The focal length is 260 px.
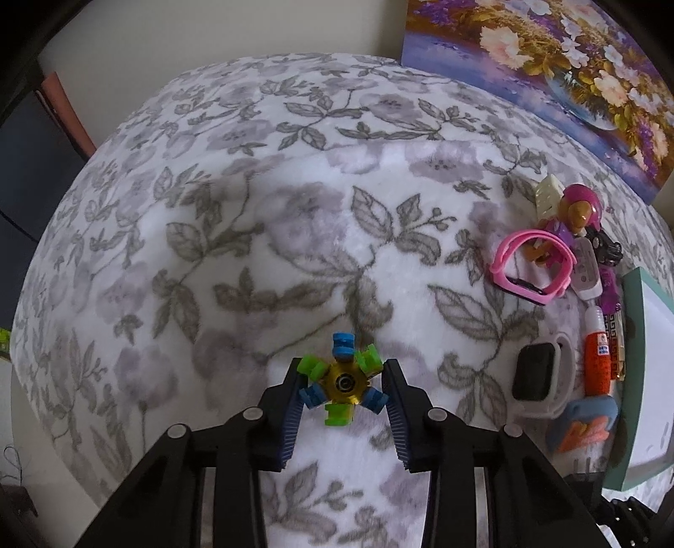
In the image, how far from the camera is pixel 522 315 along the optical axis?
0.149 meters

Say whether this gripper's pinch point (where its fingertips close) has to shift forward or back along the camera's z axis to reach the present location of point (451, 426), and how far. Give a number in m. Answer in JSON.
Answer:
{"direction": "back", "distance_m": 0.064}

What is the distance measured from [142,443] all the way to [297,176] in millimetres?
232

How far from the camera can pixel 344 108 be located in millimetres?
224

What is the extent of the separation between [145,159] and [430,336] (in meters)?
0.357

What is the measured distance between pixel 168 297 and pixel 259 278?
7.2 centimetres

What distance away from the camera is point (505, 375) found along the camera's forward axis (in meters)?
0.137

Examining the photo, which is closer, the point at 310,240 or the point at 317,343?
the point at 317,343

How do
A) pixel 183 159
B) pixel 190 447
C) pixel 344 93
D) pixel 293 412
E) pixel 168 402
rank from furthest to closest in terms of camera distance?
pixel 344 93
pixel 183 159
pixel 168 402
pixel 293 412
pixel 190 447

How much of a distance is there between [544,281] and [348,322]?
0.158 m

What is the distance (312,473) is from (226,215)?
18.5cm

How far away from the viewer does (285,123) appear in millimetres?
216

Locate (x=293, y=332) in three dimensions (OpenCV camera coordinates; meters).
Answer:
(-0.028, 0.021, 0.148)

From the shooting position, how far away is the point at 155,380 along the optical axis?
5.38 inches

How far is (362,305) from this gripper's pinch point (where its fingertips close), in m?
0.039

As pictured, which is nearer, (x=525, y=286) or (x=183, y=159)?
(x=525, y=286)

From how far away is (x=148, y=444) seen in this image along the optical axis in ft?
0.396

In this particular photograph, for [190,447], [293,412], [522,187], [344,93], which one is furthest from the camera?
[344,93]

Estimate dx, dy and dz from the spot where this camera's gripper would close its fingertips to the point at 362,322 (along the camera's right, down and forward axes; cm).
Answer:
(1.3, -2.0, 2.0)

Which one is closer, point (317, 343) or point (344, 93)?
point (317, 343)

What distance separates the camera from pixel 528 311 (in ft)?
0.493

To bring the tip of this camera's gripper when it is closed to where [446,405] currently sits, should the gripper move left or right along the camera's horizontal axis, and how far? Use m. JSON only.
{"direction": "right", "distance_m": 0.061}

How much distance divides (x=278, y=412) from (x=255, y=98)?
0.340 m

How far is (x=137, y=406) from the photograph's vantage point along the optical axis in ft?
0.425

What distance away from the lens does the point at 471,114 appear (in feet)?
0.749

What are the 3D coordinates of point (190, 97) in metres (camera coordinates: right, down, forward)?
(-0.242, -0.319, 0.267)

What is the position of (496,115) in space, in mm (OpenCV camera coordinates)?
(204, -237, 231)
